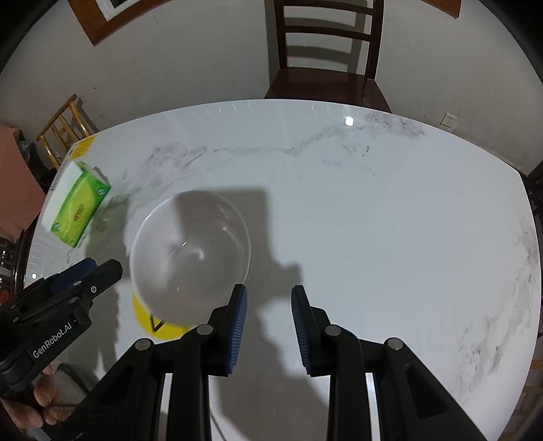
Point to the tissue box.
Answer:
[79, 210]

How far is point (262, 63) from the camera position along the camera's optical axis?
2.130 ft

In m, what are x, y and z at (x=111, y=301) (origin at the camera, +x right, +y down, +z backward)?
(-0.215, 0.091, -0.216)

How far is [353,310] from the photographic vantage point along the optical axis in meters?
0.182

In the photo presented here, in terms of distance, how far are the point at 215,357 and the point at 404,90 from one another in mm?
1084

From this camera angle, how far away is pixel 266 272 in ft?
0.675

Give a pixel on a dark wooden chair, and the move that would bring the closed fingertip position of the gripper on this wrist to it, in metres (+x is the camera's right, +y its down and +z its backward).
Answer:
(325,61), offset (0.232, -0.740, -0.472)

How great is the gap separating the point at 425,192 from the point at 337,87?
51.3cm

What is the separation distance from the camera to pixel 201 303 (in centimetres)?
17.3

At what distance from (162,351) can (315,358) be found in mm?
60

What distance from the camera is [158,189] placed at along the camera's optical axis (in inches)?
10.32

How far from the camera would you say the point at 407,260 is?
0.618ft

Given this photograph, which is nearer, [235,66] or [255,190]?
[255,190]

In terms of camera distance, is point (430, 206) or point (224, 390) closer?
point (224, 390)

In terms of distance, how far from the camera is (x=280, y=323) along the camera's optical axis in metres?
0.187

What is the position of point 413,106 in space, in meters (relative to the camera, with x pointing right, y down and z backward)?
(0.698, -0.617, -0.669)

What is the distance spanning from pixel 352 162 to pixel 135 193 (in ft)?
1.024

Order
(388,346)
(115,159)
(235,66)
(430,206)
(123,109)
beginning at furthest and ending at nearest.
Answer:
1. (123,109)
2. (235,66)
3. (115,159)
4. (430,206)
5. (388,346)

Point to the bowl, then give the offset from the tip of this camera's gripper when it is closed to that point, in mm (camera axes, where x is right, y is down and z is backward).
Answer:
(190, 257), offset (-79, -14, -69)

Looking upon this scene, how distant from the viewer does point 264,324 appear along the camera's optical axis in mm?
189
